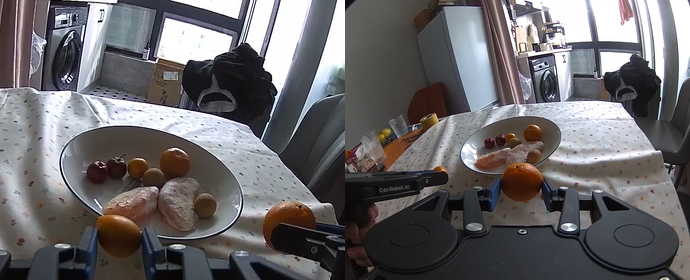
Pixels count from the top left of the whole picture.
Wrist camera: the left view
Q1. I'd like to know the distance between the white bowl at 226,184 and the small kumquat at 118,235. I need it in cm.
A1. 23.2 cm

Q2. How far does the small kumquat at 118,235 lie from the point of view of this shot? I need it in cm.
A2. 13.3 cm

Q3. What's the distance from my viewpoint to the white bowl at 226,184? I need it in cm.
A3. 34.6 cm

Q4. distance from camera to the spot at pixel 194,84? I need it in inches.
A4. 52.1 in

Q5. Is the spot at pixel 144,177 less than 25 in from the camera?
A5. Yes

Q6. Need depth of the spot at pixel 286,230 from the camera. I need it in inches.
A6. 7.0 in

